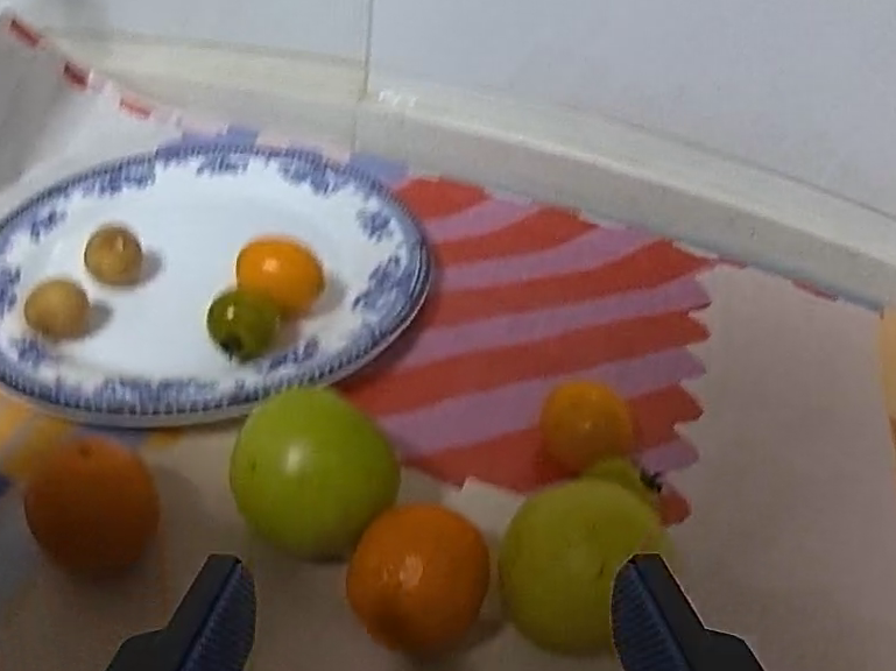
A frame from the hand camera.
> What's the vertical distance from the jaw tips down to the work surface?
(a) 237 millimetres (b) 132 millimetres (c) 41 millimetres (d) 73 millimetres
d
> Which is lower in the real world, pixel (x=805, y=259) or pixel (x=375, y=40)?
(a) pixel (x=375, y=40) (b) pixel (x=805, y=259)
b
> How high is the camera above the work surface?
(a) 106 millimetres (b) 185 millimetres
b
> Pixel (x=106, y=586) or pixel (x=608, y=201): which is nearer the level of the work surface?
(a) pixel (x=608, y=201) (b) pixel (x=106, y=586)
b
